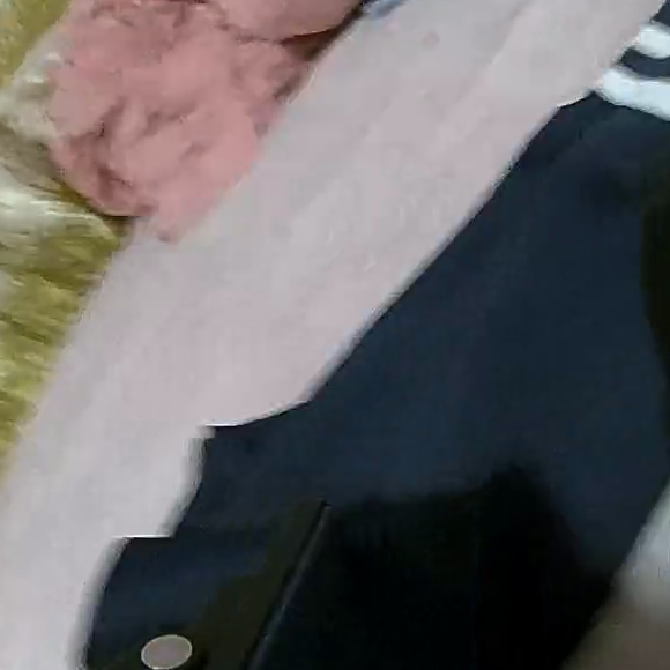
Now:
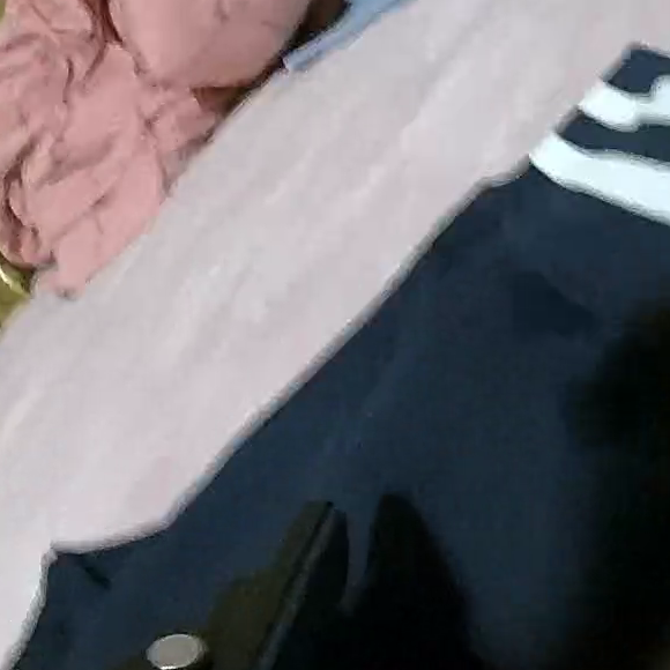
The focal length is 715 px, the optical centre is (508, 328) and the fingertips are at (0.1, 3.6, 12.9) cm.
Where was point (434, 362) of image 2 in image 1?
[529, 251]
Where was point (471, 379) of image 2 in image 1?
[560, 262]
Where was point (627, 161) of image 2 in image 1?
out of view
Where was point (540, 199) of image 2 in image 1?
[607, 115]
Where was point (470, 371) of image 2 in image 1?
[558, 256]
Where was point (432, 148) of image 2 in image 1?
[512, 82]
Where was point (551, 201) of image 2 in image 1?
[616, 117]
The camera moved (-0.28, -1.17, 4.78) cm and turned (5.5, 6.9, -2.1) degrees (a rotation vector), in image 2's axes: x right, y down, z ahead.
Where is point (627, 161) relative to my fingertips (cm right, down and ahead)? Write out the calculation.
Same point in image 1: out of view, so can't triangulate
Depth ≈ 18.3 cm
Right of the camera = (x − centre x) × depth ÷ focal length = (627 − 508) × 18.3 ÷ 715 = 3.0 cm
Down from the camera = (y − centre y) × depth ÷ focal length = (161 − 328) × 18.3 ÷ 715 = -4.3 cm
Offset = (right, down, depth) − fingertips = (3.0, -4.3, 18.3) − (0.1, 3.6, 12.9) = (2.9, -7.9, 5.4) cm
If I closed now, would that point be between the fingertips? no
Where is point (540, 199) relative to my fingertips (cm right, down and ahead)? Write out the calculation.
Same point in image 1: (607, 115)
Lens distortion: too large to triangulate
Depth ≈ 19.5 cm
Right of the camera = (x − centre x) × depth ÷ focal length = (540 − 508) × 19.5 ÷ 715 = 0.9 cm
Down from the camera = (y − centre y) × depth ÷ focal length = (199 − 328) × 19.5 ÷ 715 = -3.5 cm
Offset = (right, down, depth) − fingertips = (0.9, -3.5, 19.5) − (0.1, 3.6, 12.9) = (0.8, -7.1, 6.6) cm
If I closed now, would that point be between the fingertips? no
